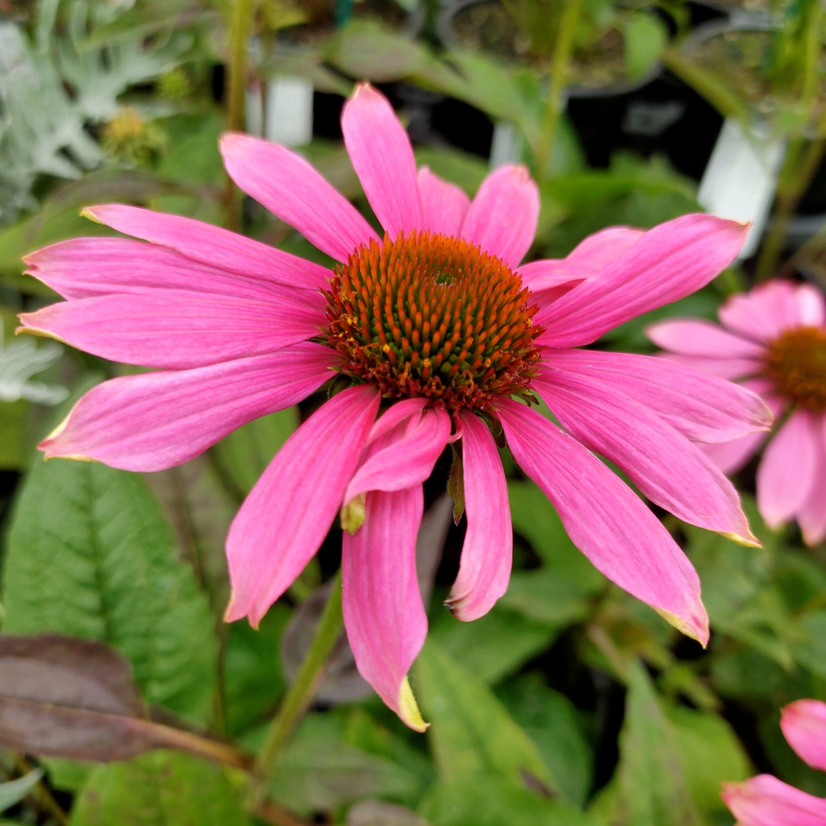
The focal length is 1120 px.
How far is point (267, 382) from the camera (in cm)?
14.5
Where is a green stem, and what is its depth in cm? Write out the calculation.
Pixel: (302, 686)
Endpoints: (256, 801), (340, 570)
Size in pixels = sqrt((340 - 256)^2 + (801 - 570)^2) = 246 px
Physical size ≈ 3.7 cm
Distance from the camera = focal length * physical size / size in pixels = 1120 * 3.7 / 246 = 16.8 cm
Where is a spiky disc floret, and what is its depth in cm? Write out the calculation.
Pixel: (432, 320)
Endpoints: (331, 287), (538, 355)
Size in pixels = sqrt((538 - 331)^2 + (355 - 287)^2) = 218 px
Physical size ≈ 3.0 cm
Distance from the camera = focal length * physical size / size in pixels = 1120 * 3.0 / 218 = 15.4 cm
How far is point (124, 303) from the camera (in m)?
0.14
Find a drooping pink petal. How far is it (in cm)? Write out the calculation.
Pixel: (178, 327)
Endpoints: (25, 327), (322, 324)
Size in pixels = sqrt((322 - 25)^2 + (327 - 324)^2) = 297 px
Physical size ≈ 3.7 cm
Distance from the camera = focal length * physical size / size in pixels = 1120 * 3.7 / 297 = 14.0 cm
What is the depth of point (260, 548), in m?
0.13
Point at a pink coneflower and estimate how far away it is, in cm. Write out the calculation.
Pixel: (404, 379)
Endpoints: (34, 269), (762, 425)
Size in pixels = sqrt((762 - 34)^2 + (425 - 269)^2) = 745 px
Physical size ≈ 9.8 cm
Distance from the camera = focal length * physical size / size in pixels = 1120 * 9.8 / 745 = 14.7 cm
